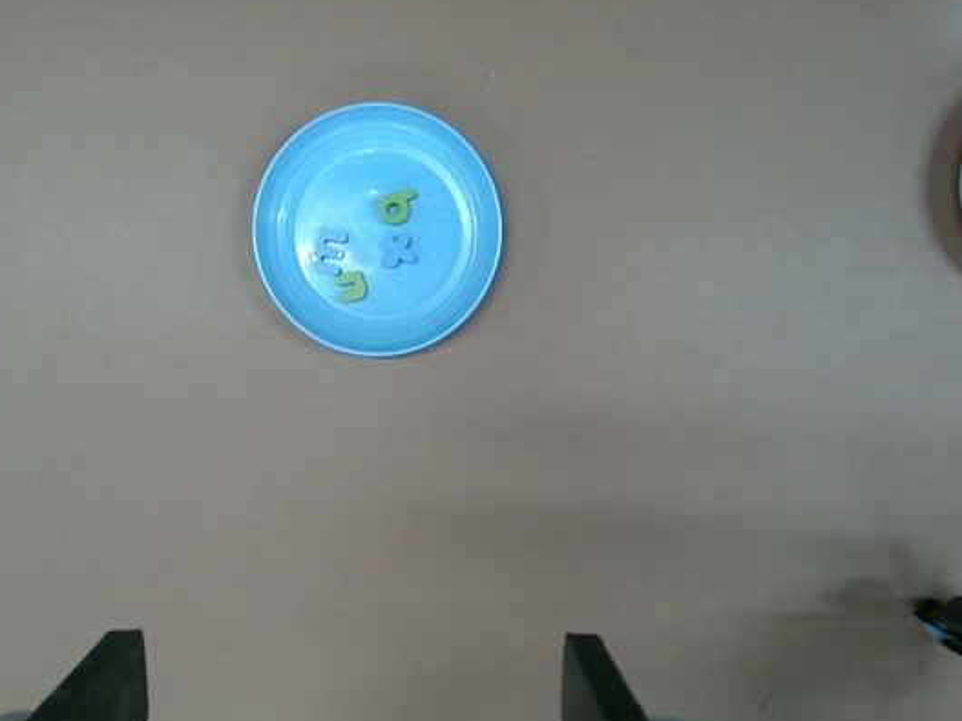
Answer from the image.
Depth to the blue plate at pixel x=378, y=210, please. 578 mm
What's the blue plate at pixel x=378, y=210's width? 198 mm
